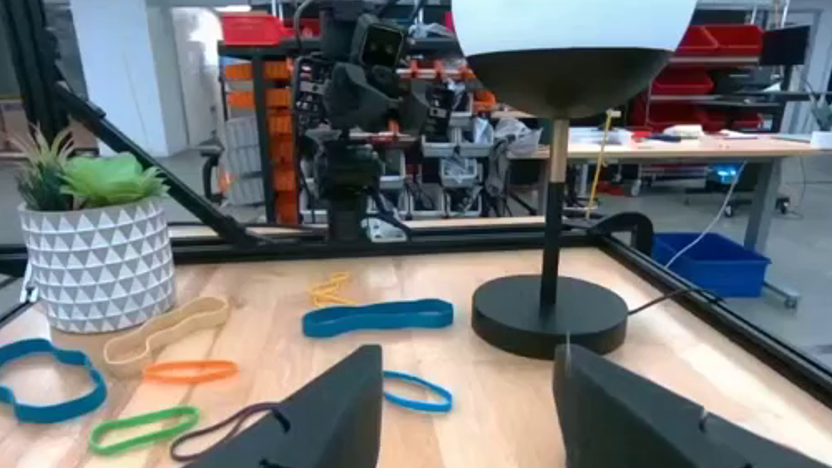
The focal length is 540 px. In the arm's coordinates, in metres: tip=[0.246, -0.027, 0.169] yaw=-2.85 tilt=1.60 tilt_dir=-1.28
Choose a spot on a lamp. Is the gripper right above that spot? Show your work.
Lamp: at (568, 35)
Where the gripper would land: below the picture
Offset right in the picture ≈ 0.099 m
Offset up in the picture ≈ 0.320 m
Picture right, in the arm's axes = (cos(yaw), sin(yaw)) = (cos(-2.85), sin(-2.85)) = (-0.958, -0.287)
Picture up, in the arm's axes = (-sin(yaw), cos(yaw)) = (0.287, -0.958)
Move = offset right × picture right + offset up × picture up = 0.099 × (-0.958, -0.287) + 0.320 × (0.287, -0.958) = (-0.003, -0.335) m
Target = tip + move = (0.246, -0.027) + (-0.003, -0.335) = (0.243, -0.362) m
Length of the move = √((-0.003)² + (-0.335)²) = 0.335 m
Lined up (within 0.02 m)? 0.335 ≥ 0.02, so no
